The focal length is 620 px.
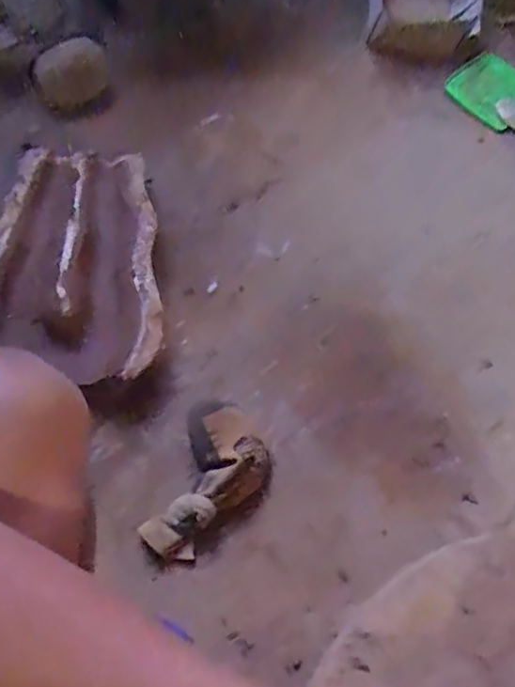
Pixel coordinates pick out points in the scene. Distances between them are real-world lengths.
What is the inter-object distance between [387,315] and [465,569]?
1.591 feet

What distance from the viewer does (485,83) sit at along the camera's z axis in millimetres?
984

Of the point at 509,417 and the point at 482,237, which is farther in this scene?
the point at 482,237

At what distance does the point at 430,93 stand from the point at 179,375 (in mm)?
630

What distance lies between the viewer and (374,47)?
104.1 centimetres

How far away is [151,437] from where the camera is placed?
0.766 meters

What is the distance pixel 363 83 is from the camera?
1004 mm

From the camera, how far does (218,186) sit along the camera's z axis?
0.880 m

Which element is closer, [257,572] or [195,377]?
[257,572]

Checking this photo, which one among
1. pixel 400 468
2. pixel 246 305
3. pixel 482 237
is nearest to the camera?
pixel 400 468

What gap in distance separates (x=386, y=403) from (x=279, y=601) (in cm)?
28.7

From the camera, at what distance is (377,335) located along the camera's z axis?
872 mm

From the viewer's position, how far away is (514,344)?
2.852 ft

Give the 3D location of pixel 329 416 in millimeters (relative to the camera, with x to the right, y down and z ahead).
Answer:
(94, 96, 817)

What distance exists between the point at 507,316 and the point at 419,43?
508mm

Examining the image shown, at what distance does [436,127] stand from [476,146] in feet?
0.234

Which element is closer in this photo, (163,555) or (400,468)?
(163,555)

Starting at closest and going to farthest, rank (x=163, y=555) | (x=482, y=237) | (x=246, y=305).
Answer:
(x=163, y=555) → (x=246, y=305) → (x=482, y=237)

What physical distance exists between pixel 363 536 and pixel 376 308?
0.318 metres

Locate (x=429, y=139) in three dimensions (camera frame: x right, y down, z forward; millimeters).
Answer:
(272, -323, 993)

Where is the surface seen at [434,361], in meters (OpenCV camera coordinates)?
(0.243, 0.025, 0.858)

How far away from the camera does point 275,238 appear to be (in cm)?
89.2

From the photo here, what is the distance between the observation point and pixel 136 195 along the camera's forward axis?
820 millimetres
